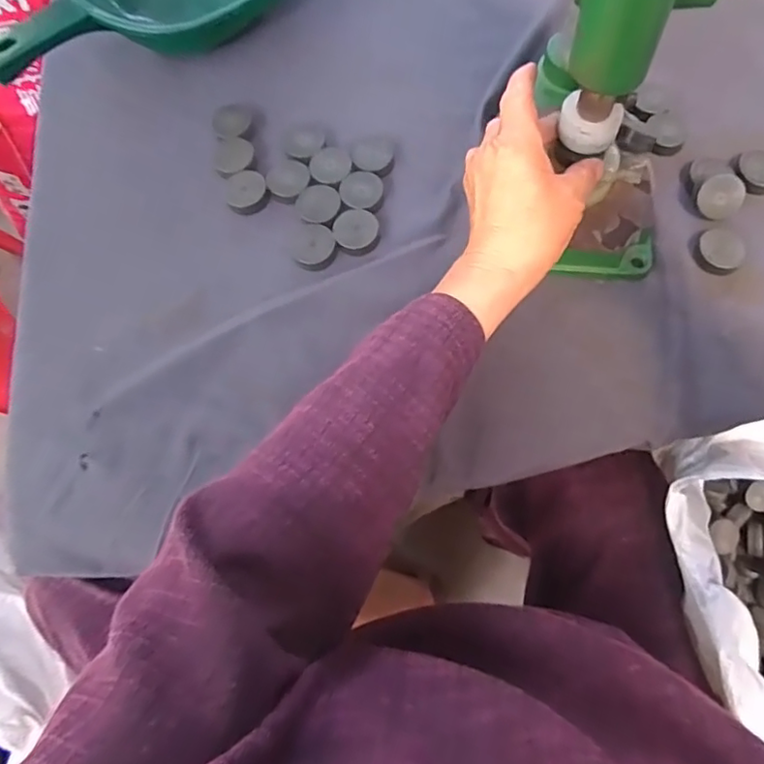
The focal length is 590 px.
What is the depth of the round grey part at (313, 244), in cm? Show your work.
Endpoints: (291, 246), (336, 246)
True span: about 3.3 cm
Span in the image = 336 - 291 = 45 px
Depth = focal length * true span / span in the image = 590 * 3.3 / 45 = 43.3 cm
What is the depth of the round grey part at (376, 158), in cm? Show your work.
Endpoints: (350, 155), (395, 155)
True span: about 3.5 cm
Span in the image = 395 - 350 = 45 px
Depth = focal length * true span / span in the image = 590 * 3.5 / 45 = 45.9 cm
